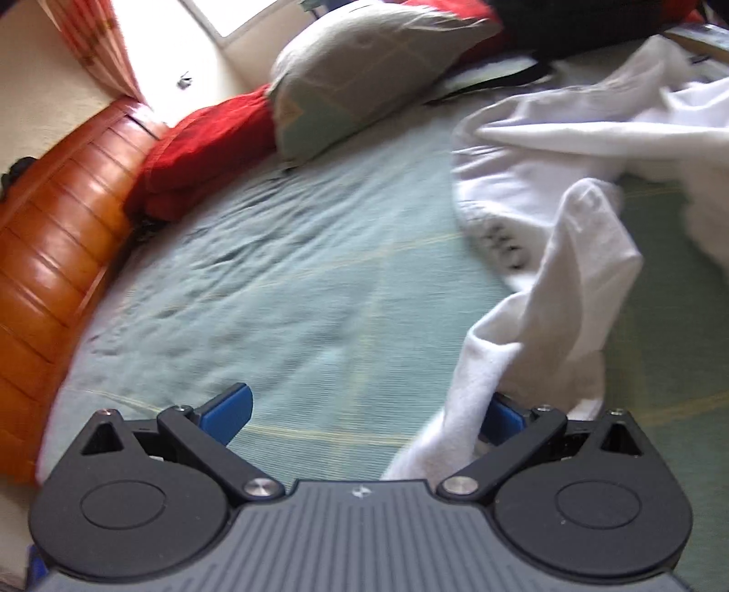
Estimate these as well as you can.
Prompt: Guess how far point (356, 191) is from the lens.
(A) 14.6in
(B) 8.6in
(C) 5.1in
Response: (A) 14.6in

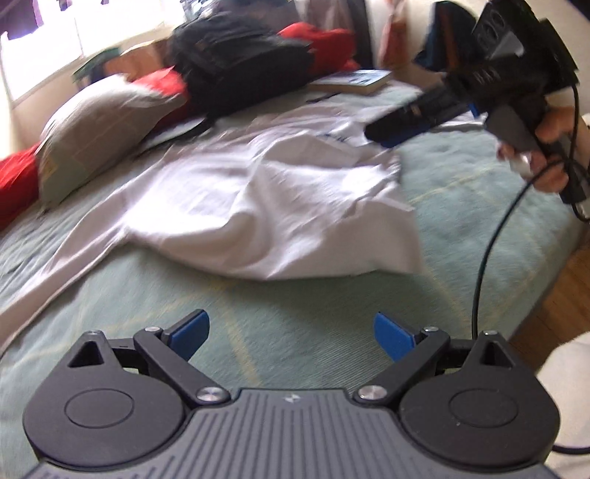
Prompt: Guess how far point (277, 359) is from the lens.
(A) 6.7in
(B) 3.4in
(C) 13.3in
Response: (A) 6.7in

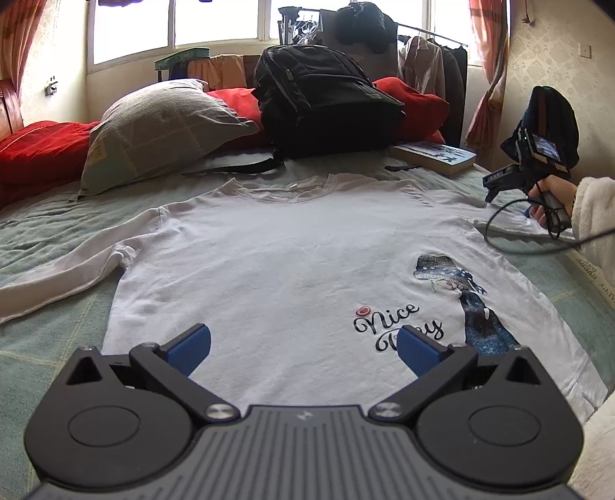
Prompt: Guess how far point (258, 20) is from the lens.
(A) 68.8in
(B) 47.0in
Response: (A) 68.8in

